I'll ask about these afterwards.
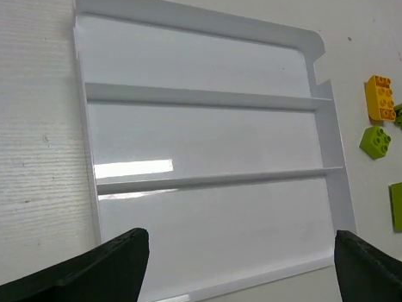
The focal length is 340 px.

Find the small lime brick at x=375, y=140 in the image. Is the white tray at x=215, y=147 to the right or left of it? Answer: left
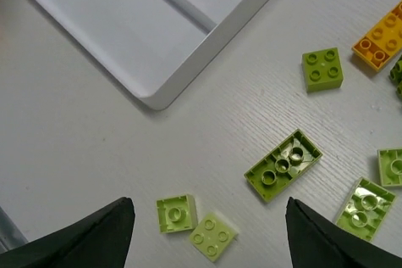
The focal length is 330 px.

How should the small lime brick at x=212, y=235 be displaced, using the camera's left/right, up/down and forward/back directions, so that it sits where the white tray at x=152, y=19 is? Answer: 6.8 centimeters left, 22.2 centimeters up and 6.5 centimeters forward
